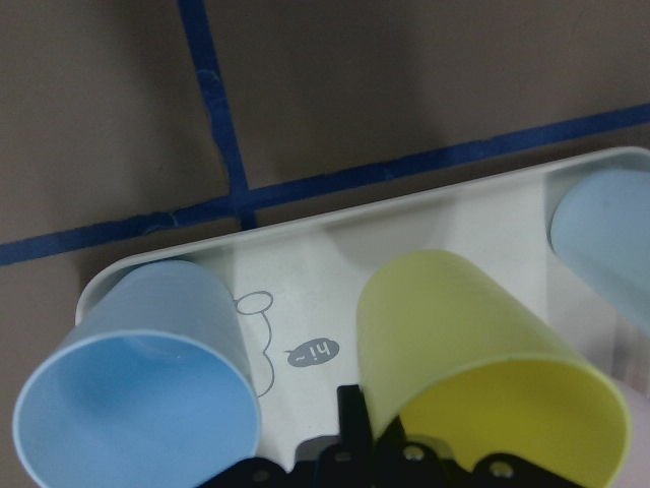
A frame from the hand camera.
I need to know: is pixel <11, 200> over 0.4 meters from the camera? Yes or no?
No.

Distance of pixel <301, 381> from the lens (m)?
The camera is 0.259 meters from pixel <301, 381>.

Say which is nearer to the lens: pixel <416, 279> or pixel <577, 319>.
Pixel <416, 279> is closest.

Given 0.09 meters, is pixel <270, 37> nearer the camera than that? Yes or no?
No.

